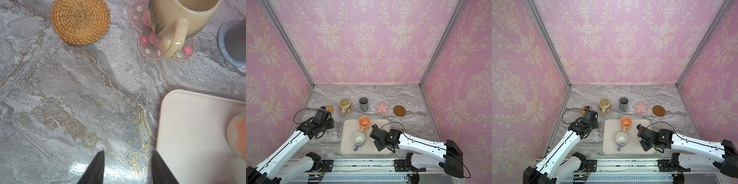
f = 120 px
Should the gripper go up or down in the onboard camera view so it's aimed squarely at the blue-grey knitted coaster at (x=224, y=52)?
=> Up.
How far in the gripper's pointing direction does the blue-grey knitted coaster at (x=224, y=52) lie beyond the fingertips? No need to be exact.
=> ~198 millimetres.
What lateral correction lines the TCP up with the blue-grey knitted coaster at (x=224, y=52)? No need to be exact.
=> 207 millimetres to the right.
